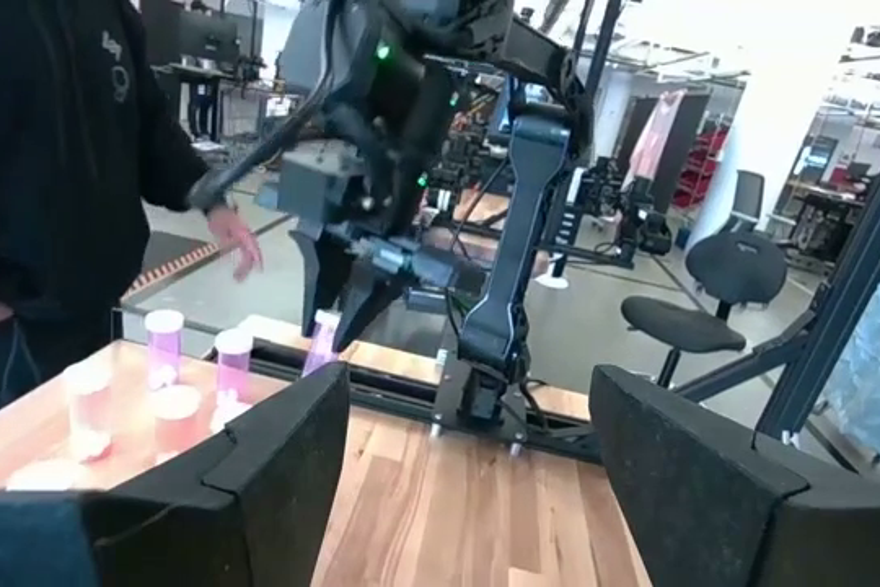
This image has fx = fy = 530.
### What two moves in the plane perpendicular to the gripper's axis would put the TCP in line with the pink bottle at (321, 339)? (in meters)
To line the gripper up with the pink bottle at (321, 339) in its own frame, it should move 0.098 m to the left and 0.118 m down.

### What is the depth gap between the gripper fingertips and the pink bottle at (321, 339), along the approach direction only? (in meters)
Estimated 0.285 m.

